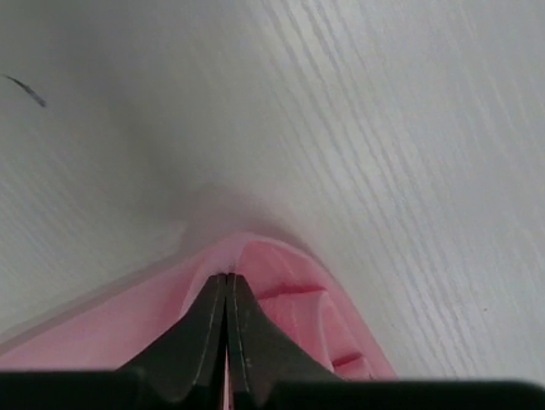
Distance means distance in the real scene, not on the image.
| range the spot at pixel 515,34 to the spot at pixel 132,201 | 132 millimeters. |
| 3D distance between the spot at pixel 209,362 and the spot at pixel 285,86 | 99 millimeters. |
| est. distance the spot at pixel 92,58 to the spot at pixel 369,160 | 94 millimeters. |
